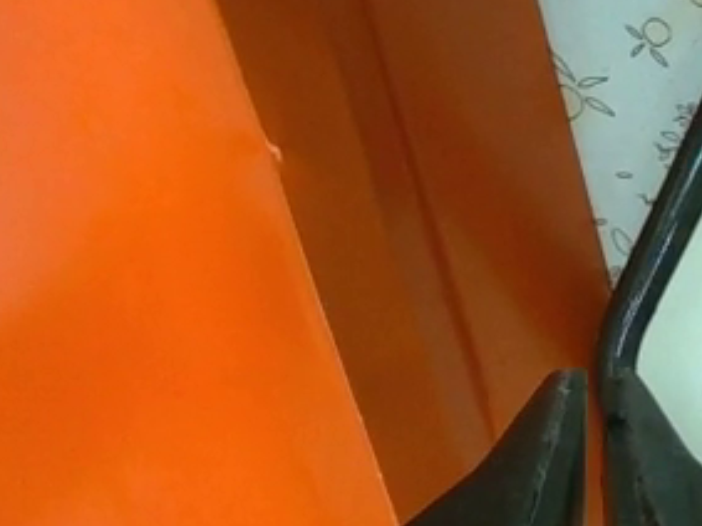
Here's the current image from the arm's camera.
(1) Which one is less deep in the scene, the surface at column 343, row 174 or the surface at column 246, row 467?
Solution: the surface at column 343, row 174
(2) From where this photo was taken, how far away is the surface at column 504, row 313?
Solution: ~20.6 cm
(3) the camera and the surface at column 184, row 102 less than 7.9 cm apart? (Y/N)
Solution: N
(4) So how far away from us is the surface at column 638, row 472 in this picture?
Solution: ~10.0 cm
(5) what is distance between the surface at column 678, row 13 and the surface at column 638, row 472
Solution: ~12.5 cm
(6) Tell me how far into the scene the surface at column 611, row 356 sits, measured from the camera.
Solution: ~22.8 cm
(7) Depth estimate for the surface at column 678, row 13, please.
Solution: ~19.9 cm
(8) In the actual world, the surface at column 343, row 174 is how far from the surface at column 611, row 356?
Solution: ~8.3 cm
